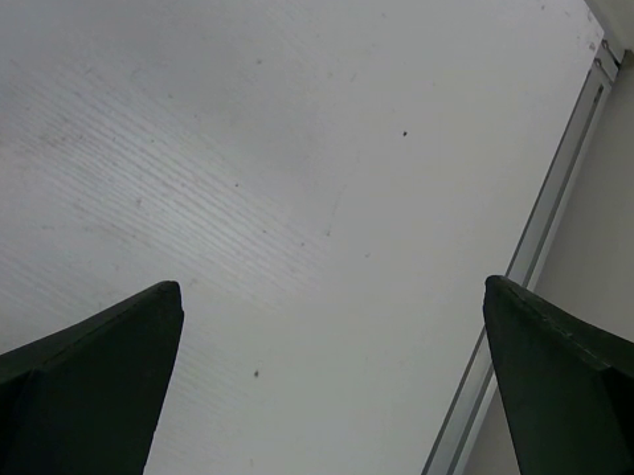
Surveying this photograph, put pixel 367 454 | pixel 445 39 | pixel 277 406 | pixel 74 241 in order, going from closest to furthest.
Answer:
pixel 74 241 → pixel 277 406 → pixel 367 454 → pixel 445 39

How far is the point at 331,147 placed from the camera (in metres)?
0.37

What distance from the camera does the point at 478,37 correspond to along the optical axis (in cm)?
45.0

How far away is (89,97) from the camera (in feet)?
0.96

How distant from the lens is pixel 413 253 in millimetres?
412

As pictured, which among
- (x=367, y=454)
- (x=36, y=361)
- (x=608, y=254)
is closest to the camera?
(x=36, y=361)

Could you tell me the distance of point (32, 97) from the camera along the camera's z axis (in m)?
0.28

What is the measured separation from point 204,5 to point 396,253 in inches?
8.61

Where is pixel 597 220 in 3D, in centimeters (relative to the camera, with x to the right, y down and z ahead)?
(29.0, -1.8, 52.0)

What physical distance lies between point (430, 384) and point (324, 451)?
10.5cm

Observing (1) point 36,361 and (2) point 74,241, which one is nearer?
(1) point 36,361

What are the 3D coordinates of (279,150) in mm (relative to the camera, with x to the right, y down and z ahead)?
(-24, -59, 351)

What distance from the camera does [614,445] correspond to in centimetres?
7.3

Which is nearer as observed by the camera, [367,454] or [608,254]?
[367,454]

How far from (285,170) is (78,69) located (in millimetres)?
134

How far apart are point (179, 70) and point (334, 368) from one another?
22.3cm

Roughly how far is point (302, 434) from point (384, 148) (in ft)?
0.70

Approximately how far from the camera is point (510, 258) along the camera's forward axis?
0.47 m

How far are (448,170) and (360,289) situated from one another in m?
0.13

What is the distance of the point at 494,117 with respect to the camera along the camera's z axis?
1.511 feet

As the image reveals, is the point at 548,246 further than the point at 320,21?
Yes

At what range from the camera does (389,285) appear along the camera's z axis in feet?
1.31

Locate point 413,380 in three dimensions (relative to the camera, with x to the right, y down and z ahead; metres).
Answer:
(0.077, 0.113, 0.412)
